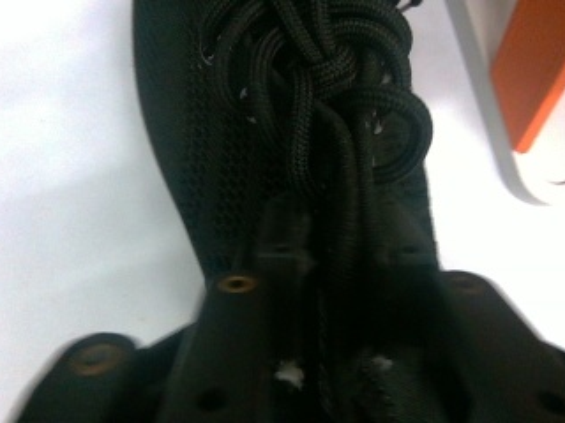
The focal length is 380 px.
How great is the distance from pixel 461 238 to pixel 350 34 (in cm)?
11.2

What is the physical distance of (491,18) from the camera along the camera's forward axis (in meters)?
0.163

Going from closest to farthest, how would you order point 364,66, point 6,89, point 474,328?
point 474,328 → point 364,66 → point 6,89

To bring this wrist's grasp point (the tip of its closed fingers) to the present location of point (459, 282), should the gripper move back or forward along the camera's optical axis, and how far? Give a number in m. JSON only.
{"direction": "back", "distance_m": 0.041}

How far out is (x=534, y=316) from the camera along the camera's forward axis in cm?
17.9

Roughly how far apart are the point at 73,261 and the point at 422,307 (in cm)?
14.5

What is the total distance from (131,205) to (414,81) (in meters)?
0.136

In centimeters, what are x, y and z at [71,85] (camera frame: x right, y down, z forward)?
(-8.7, -5.2, 16.0)

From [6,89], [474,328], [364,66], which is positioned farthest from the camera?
[6,89]

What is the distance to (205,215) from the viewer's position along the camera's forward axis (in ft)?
0.417

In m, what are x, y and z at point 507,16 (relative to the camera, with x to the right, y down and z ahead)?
(0.099, -0.086, 0.164)

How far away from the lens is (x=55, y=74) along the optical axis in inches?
6.28

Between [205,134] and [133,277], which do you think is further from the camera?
[133,277]

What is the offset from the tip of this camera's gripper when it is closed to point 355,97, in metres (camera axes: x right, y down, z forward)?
(0.007, -0.039, -0.009)

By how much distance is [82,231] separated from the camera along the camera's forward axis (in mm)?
161

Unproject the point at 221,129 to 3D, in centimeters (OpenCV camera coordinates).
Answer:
(-1.9, -2.6, 12.2)

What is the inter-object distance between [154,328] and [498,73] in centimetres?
18.0

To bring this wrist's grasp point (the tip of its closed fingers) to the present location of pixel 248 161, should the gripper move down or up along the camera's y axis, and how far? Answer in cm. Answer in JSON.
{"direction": "up", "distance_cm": 2.3}

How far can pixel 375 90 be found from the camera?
0.104 metres

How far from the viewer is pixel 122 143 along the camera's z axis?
162mm

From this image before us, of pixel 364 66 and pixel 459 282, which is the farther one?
pixel 364 66

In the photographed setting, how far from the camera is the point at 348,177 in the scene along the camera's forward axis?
0.094 m

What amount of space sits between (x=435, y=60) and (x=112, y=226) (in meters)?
0.160

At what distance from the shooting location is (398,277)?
7.6 centimetres

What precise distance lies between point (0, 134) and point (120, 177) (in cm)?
5.0

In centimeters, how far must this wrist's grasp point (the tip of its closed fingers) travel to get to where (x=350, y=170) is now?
2.6

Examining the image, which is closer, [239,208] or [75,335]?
[239,208]
